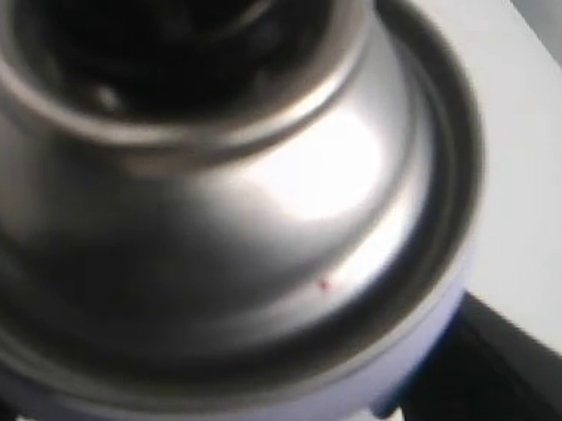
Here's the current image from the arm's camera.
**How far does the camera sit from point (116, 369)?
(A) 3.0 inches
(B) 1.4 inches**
(A) 3.0 inches

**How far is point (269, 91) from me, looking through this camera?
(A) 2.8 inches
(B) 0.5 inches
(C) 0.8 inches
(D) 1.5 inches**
(A) 2.8 inches

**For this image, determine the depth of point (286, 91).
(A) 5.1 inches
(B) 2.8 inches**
(B) 2.8 inches

